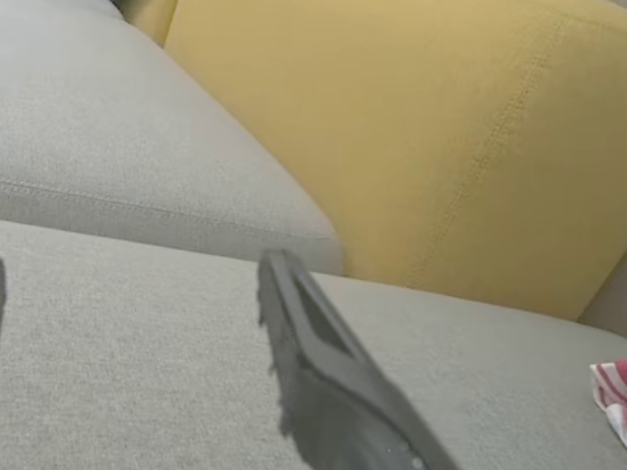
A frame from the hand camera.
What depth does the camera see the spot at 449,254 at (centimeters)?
81.9 centimeters

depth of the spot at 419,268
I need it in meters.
0.827 meters

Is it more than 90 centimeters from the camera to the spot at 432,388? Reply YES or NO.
NO

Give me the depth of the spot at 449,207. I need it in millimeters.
803 millimeters

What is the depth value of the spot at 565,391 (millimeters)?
556 millimeters

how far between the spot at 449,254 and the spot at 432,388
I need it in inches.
14.7 inches

